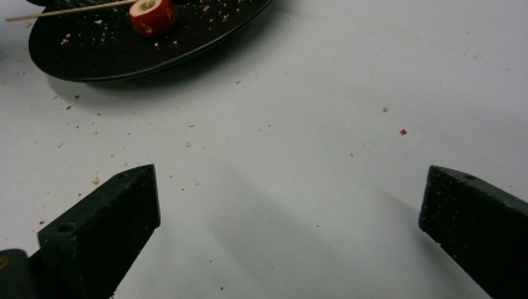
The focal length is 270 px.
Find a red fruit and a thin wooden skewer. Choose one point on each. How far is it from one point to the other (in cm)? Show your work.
Red fruit: at (152, 13), depth ~ 17.9 cm
Thin wooden skewer: at (15, 18), depth ~ 28.2 cm
Difference across the image ~ 19.1 cm
Depth difference = 28.2 - 17.9 = 10.3 cm
Distance = sqrt(difference across the image**2 + depth difference**2) = sqrt(19.1**2 + 10.3**2) = 21.7 cm
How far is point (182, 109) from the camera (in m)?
0.16
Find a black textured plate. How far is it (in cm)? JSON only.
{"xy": [89, 47], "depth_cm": 19.7}
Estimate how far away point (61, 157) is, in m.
0.16
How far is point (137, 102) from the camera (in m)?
0.17
